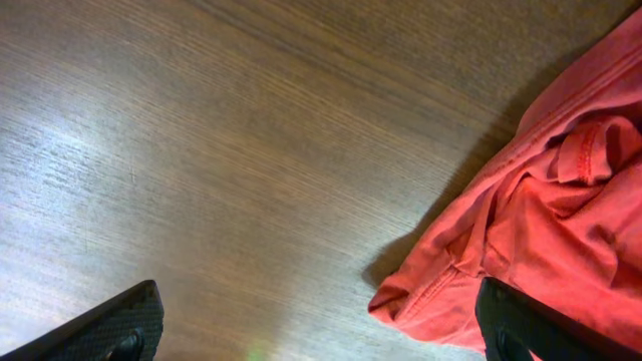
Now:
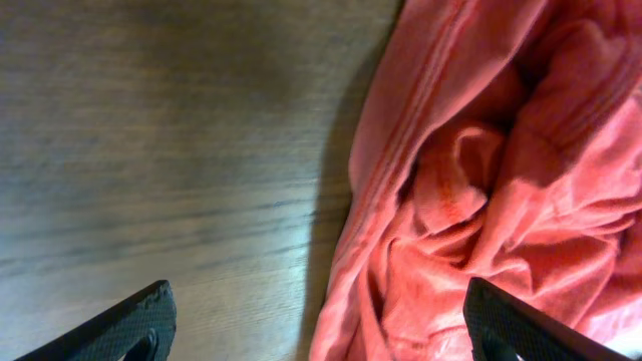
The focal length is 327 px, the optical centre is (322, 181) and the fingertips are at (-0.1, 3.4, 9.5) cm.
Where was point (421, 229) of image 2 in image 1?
[552, 174]
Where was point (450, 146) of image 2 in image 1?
[604, 123]
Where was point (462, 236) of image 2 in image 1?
[578, 193]
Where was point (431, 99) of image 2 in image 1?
[607, 87]
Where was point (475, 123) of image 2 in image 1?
[629, 120]
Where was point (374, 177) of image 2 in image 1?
[540, 122]
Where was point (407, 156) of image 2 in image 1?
[571, 115]
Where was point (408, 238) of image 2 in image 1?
[540, 176]
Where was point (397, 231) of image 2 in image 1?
[536, 165]
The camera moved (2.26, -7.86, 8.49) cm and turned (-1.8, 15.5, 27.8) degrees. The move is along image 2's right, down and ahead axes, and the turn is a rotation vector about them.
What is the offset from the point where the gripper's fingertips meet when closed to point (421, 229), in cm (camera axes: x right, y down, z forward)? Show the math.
In image 1: (552, 174)
Lens distortion: small
Without the rotation = (552, 174) rotated by (1.8, -15.5, -27.8) degrees = (415, 91)
Disparity in y = 91 - 229 = -138 px
Pixels from centre = 91 - 181 = -90 px
Depth = (focal length * move down - pixels from centre * move ahead) / disparity = (327 * (-7.86) - (-90) * 8.49) / (-138) = (-2570.22 - (-764.1)) / (-138) = -1806.12 / (-138) = 13.1 cm
Right of the camera = (x - centre x) * depth / focal length = (421 - 322) * 13.1 / 327 = 4.0 cm
Down from the camera = (y - centre y) * depth / focal length = (229 - 181) * 13.1 / 327 = 1.9 cm
Offset = (right, down, depth) - fingertips = (4.0, 1.9, 13.1) - (-0.1, 3.4, 9.5) = (4.1, -1.5, 3.6) cm
Is that point where the fingertips would close? no
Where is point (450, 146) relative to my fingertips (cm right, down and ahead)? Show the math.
In image 1: (604, 123)
Lens distortion: small
Without the rotation = (604, 123) rotated by (1.8, -15.5, -27.8) degrees = (431, 34)
Disparity in y = 34 - 146 = -112 px
Pixels from centre = 34 - 181 = -147 px
Depth = (focal length * move down - pixels from centre * move ahead) / disparity = (327 * (-7.86) - (-147) * 8.49) / (-112) = (-2570.22 - (-1248.03)) / (-112) = -1322.19 / (-112) = 11.8 cm
Right of the camera = (x - centre x) * depth / focal length = (450 - 322) * 11.8 / 327 = 4.6 cm
Down from the camera = (y - centre y) * depth / focal length = (146 - 181) * 11.8 / 327 = -1.3 cm
Offset = (right, down, depth) - fingertips = (4.6, -1.3, 11.8) - (-0.1, 3.4, 9.5) = (4.7, -4.7, 2.3) cm
Is that point where the fingertips would close? no
